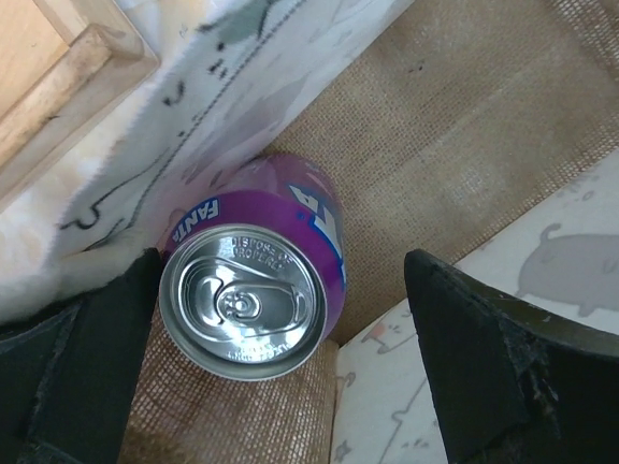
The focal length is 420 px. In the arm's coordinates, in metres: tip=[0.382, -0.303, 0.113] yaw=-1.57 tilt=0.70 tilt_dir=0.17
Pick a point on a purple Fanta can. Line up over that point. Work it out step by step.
Purple Fanta can: at (255, 280)
Spot straight below the gripper: (283, 260)
Offset right in the image ~ -0.004 m
Offset up in the image ~ 0.003 m
Image right, in the arm's axes = (cos(yaw), sin(yaw)) = (cos(-1.57), sin(-1.57)) = (0.001, -1.000)
Image up, in the arm's axes = (-sin(yaw), cos(yaw)) = (1.000, 0.001)
Move = offset right * image right + offset up * image up = -0.004 * (0.001, -1.000) + 0.003 * (1.000, 0.001) = (0.003, 0.004) m
Goal = tip + move = (0.382, -0.303) + (0.003, 0.004) = (0.385, -0.299) m
Length of the move = sqrt(0.003**2 + 0.004**2) = 0.005 m
Lined up to begin with (within 0.02 m)? 0.005 < 0.02, so yes
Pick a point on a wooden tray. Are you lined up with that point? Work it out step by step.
Wooden tray: at (37, 51)
Spot straight below the gripper: (283, 260)
Offset right in the image ~ -0.149 m
Offset up in the image ~ 0.089 m
Image right, in the arm's axes = (cos(yaw), sin(yaw)) = (cos(-1.57), sin(-1.57)) = (0.001, -1.000)
Image up, in the arm's axes = (-sin(yaw), cos(yaw)) = (1.000, 0.001)
Move = offset right * image right + offset up * image up = -0.149 * (0.001, -1.000) + 0.089 * (1.000, 0.001) = (0.089, 0.149) m
Goal = tip + move = (0.382, -0.303) + (0.089, 0.149) = (0.471, -0.154) m
Length of the move = sqrt(0.089**2 + 0.149**2) = 0.174 m
Lined up (within 0.02 m)? 0.174 >= 0.02, so no
